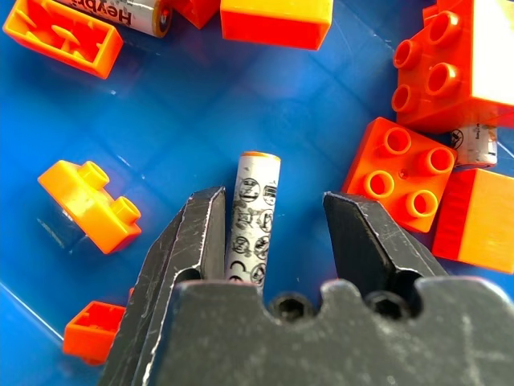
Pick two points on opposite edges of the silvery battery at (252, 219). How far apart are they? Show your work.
Real span ≈ 1.2 cm
Opposite edges: (232, 216), (272, 222)
Span in the image = √((272 − 232)² + (222 − 216)²) = 40 px
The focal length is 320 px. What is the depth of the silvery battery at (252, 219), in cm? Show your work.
Depth = focal length × real span ÷ span in the image = 320 × 1.2 ÷ 40 = 9.6 cm
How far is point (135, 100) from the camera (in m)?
0.112
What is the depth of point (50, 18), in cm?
10.1
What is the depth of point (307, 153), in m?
0.114
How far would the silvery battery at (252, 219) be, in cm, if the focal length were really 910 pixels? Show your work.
Depth = focal length × real span ÷ span in the image = 910 × 1.2 ÷ 40 = 27.3 cm
